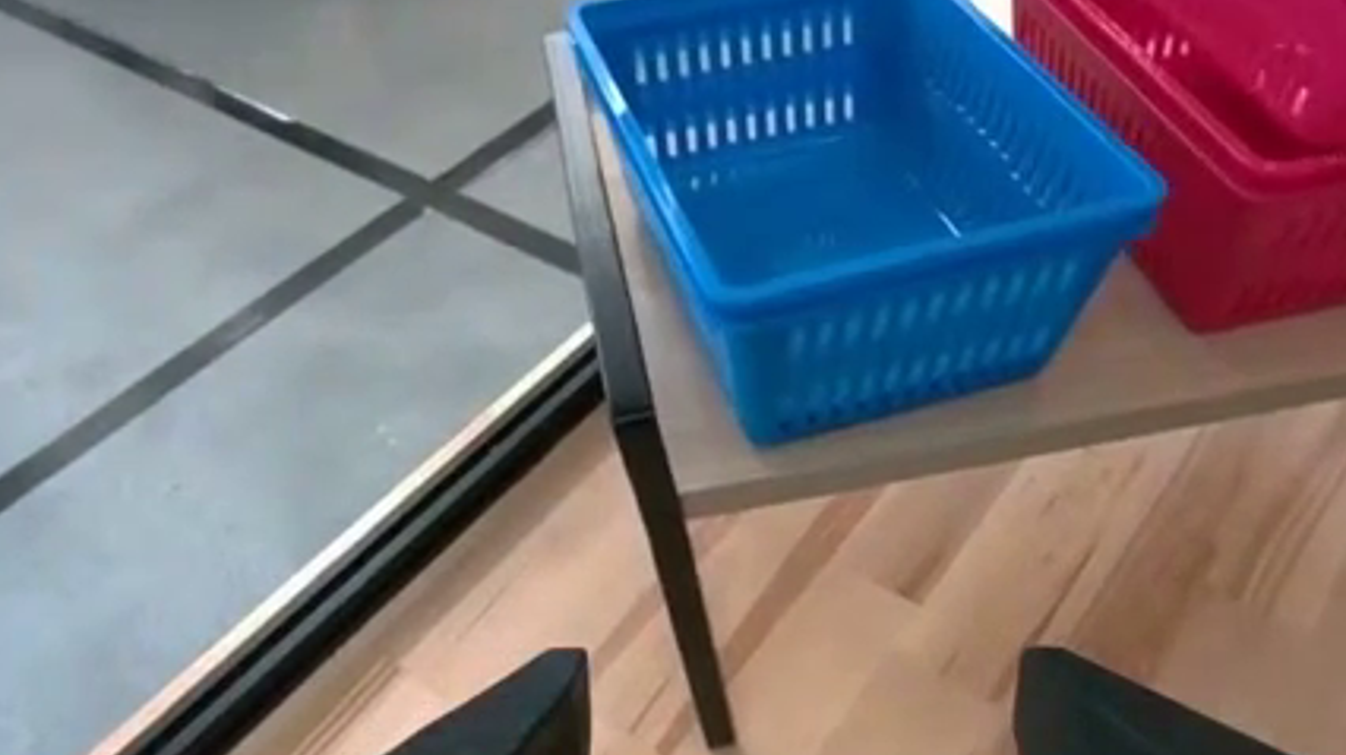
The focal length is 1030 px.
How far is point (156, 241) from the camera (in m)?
2.06
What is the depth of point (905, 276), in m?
0.23
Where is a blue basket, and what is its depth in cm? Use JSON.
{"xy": [892, 194], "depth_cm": 33.2}
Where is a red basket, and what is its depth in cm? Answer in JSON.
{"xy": [1293, 232], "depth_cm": 26.6}
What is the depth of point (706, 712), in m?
0.36
